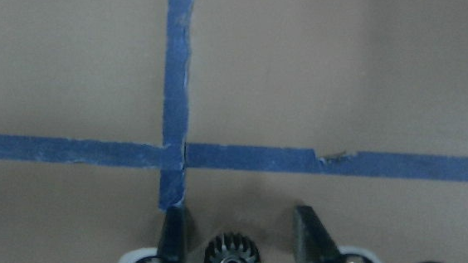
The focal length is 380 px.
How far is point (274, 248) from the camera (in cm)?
15.4
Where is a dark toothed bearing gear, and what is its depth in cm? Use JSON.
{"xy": [232, 262], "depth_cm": 14.8}
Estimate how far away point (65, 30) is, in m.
0.15
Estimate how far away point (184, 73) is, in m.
0.15
